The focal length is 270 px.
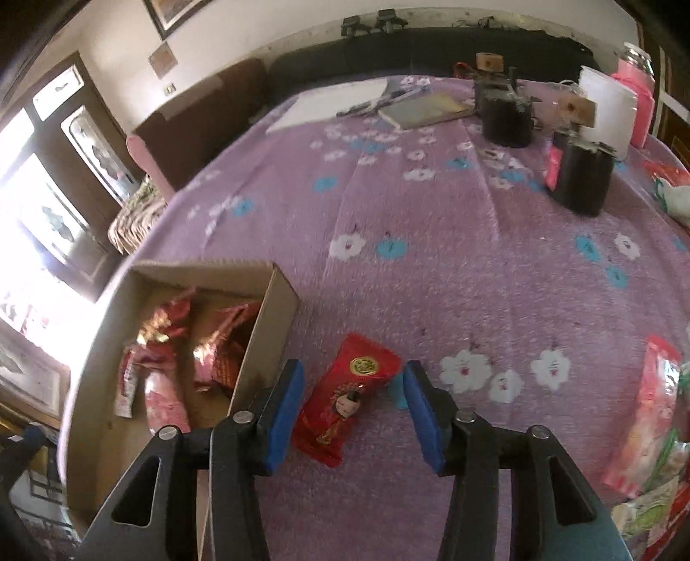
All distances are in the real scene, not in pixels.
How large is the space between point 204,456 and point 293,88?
162.1 centimetres

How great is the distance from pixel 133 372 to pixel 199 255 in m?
0.129

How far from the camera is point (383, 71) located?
92.5 cm

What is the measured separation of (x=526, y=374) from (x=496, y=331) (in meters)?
0.029

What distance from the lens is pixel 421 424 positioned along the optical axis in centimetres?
8.3

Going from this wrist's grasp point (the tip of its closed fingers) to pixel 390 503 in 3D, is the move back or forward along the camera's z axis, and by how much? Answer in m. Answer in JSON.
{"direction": "back", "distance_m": 0.032}

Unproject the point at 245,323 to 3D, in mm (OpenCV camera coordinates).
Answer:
(-61, 15, 144)

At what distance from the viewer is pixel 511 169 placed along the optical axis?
187 mm

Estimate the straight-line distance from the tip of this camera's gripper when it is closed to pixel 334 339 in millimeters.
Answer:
27

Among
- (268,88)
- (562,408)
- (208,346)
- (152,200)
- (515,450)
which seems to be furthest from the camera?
(152,200)

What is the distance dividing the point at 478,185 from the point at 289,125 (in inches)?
12.94

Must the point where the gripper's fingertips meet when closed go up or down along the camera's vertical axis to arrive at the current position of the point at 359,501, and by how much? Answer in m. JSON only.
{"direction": "down", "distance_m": 0.062}

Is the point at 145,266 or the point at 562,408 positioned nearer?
the point at 562,408

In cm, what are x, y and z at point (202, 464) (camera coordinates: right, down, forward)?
(-4.7, 5.3, 6.2)

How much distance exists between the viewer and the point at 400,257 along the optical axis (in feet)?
0.550

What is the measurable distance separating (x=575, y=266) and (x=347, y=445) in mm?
178

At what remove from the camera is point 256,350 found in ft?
0.406

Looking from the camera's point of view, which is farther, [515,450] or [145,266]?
[145,266]

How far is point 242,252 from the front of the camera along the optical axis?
21.1 cm

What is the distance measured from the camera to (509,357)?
11.9 cm

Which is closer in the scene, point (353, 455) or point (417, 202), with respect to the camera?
point (353, 455)

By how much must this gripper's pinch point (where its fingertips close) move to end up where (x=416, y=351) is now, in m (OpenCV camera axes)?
(0.033, -0.008, 0.006)

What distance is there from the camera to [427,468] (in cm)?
10.3

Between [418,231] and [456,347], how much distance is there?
3.33 inches

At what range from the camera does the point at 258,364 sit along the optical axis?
127mm

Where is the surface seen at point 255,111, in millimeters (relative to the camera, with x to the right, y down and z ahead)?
(-558, -1084, 1200)

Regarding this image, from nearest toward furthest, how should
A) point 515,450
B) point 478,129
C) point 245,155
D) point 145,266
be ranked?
point 515,450 → point 145,266 → point 478,129 → point 245,155
